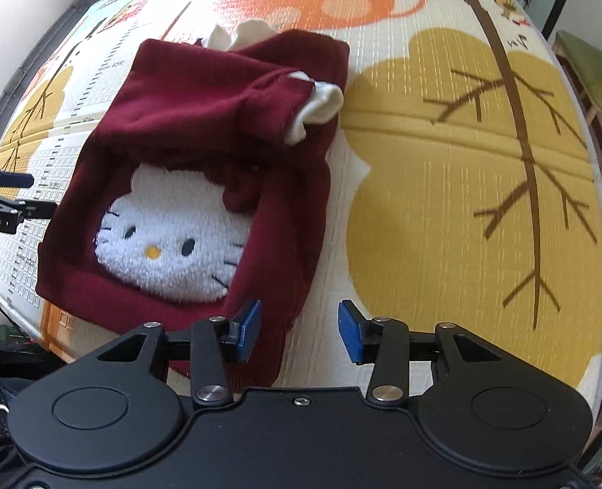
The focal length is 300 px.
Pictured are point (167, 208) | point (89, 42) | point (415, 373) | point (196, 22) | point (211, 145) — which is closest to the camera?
point (415, 373)

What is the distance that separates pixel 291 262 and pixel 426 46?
0.303 meters

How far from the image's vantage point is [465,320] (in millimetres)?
206

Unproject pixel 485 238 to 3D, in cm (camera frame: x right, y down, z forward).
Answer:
(15.6, -0.5, 21.9)

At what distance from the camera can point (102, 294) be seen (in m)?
0.224

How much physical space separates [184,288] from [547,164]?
0.365 m

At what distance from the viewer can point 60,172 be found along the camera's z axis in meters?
0.325

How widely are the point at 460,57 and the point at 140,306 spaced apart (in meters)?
0.425

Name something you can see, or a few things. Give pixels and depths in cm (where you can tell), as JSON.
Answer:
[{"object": "dark red sweater", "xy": [223, 114], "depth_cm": 20.0}, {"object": "green chair", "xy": [592, 74]}, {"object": "colourful foam play mat", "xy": [443, 190], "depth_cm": 23.5}, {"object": "white cuff", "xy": [319, 106], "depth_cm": 19.5}]

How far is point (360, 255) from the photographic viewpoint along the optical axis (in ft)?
0.765

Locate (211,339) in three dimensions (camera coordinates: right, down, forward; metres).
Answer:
(-0.025, 0.027, 0.079)

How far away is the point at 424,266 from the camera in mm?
223

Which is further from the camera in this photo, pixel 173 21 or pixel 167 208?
pixel 173 21

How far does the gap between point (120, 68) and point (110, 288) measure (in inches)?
14.68

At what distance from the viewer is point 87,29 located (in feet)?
1.629

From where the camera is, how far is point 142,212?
252 mm

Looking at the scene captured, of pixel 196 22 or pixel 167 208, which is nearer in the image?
pixel 167 208

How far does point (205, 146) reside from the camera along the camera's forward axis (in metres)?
0.219
